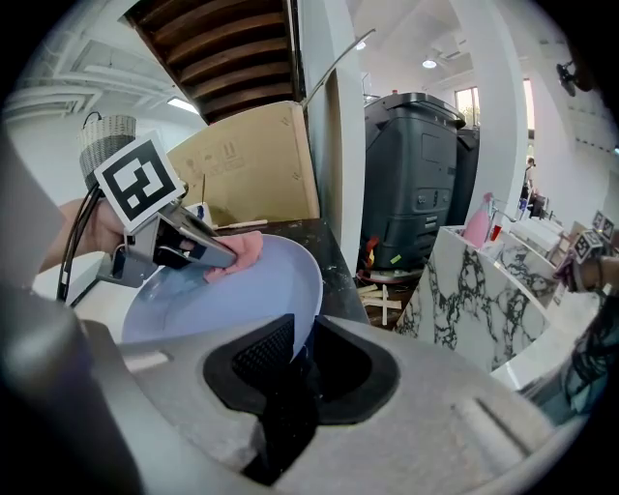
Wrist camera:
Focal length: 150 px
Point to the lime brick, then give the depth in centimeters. The camera can't see the lime brick from here.
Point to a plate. 253,296
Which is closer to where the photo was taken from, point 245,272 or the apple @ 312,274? I can't answer that: there isn't an apple in the photo.
